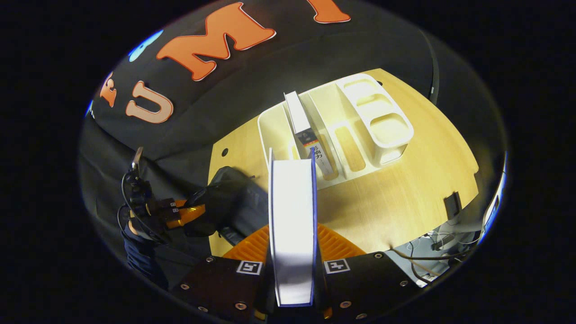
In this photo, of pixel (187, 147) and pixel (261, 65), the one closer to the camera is pixel (261, 65).
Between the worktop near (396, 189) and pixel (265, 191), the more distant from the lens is pixel (265, 191).
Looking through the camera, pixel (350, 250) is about 0.08 m away.
